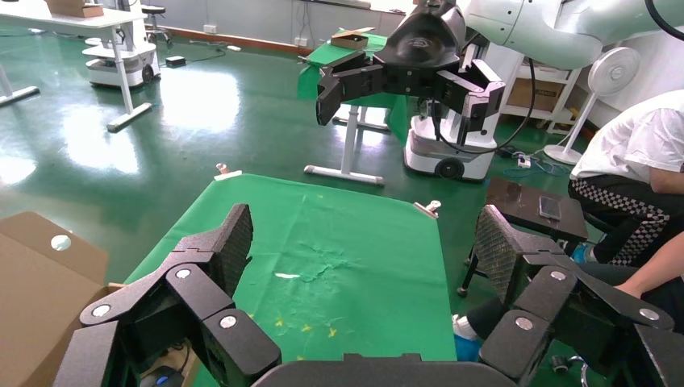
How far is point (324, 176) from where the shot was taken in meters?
2.34

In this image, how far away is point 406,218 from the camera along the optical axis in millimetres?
858

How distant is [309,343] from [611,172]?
1.50 metres

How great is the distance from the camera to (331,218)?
827 mm

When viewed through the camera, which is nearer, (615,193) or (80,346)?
(80,346)

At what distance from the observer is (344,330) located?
1.911 ft

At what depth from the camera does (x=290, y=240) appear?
0.76 m

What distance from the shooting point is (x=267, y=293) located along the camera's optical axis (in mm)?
631

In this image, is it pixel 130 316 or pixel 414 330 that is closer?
pixel 130 316

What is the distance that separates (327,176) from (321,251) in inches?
64.74

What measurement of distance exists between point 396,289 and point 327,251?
16.4 centimetres

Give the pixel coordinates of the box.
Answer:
[49, 274]

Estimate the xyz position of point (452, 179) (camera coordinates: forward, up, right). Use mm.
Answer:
(2576, 136, 802)

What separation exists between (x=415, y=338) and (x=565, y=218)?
1.12 meters

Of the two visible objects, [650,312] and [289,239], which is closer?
[650,312]

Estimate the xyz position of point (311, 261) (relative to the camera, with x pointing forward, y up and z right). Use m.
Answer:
(0.708, -0.129, -0.063)

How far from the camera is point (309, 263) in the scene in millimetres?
702

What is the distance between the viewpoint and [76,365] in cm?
7.5
